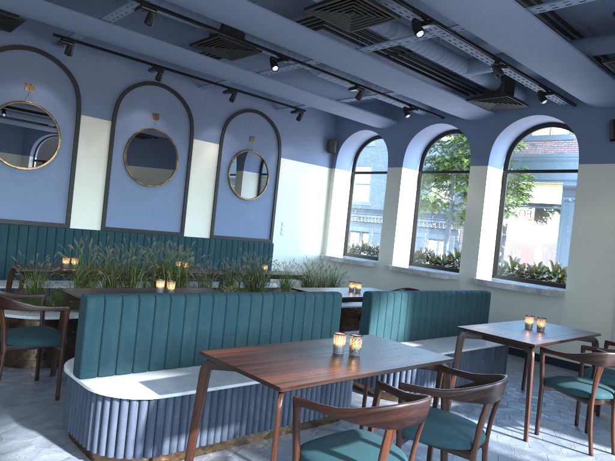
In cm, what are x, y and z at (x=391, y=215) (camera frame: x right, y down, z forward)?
(145, -27, 923)

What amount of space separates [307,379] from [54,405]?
2.34 metres

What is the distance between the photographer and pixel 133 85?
298 inches

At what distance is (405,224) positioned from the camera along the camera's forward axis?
9319 millimetres

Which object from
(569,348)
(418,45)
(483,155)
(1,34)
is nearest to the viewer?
(418,45)

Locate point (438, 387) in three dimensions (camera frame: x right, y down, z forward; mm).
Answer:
(813, 972, 3298)

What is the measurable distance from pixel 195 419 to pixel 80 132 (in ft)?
17.9

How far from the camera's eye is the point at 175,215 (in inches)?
323

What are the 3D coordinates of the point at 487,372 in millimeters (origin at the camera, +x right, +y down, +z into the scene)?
(1900, 1500, 5626)

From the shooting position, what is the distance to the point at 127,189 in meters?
7.65

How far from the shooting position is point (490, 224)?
26.7 feet

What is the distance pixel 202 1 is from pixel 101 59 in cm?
318

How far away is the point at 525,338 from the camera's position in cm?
439

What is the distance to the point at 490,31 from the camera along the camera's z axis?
4.72 meters

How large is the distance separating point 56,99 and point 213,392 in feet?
17.2

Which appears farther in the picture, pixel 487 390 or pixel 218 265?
pixel 218 265

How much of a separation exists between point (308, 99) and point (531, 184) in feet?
11.7

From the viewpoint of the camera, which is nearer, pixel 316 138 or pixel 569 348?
pixel 569 348

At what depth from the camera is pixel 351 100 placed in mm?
8185

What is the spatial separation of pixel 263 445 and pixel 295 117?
7.05 m

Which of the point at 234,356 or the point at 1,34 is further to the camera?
the point at 1,34

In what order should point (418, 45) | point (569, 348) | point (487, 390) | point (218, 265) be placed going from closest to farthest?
point (487, 390) → point (418, 45) → point (569, 348) → point (218, 265)
